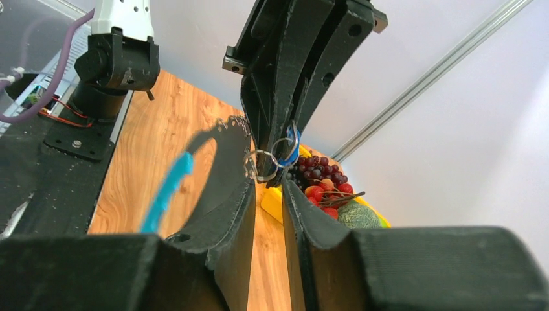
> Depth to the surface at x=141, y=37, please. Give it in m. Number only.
0.371
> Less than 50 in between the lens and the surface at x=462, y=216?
Yep.
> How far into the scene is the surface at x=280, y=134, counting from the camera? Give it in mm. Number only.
181
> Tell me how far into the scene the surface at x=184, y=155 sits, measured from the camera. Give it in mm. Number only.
516
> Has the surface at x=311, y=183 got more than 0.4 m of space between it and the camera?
Yep.
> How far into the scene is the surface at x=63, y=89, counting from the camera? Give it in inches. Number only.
16.9
